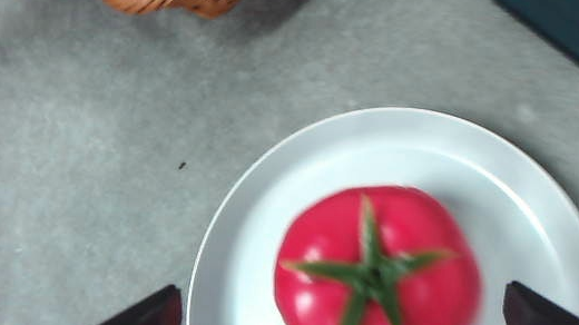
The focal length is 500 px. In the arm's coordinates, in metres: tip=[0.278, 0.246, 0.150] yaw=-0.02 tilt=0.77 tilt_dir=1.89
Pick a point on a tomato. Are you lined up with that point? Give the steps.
Tomato: pixel (376, 279)
Spot straight below the gripper: (388, 315)
Offset right in the picture ≈ -0.003 m
Offset up in the picture ≈ 0.012 m
Picture right, in the arm's axes = (cos(yaw), sin(yaw)) = (cos(-0.02), sin(-0.02)) = (1.000, -0.020)
Picture up, in the arm's axes = (-sin(yaw), cos(yaw)) = (0.020, 1.000)
Move = offset right * picture right + offset up * picture up = -0.003 * (1.000, -0.020) + 0.012 * (0.020, 1.000) = (-0.003, 0.012) m
Goal = tip + move = (0.278, 0.246) + (-0.003, 0.012) = (0.275, 0.258) m
Length of the move = sqrt((-0.003)^2 + 0.012^2) = 0.012 m
Lined up (within 0.02 m)? 0.012 < 0.02, so yes
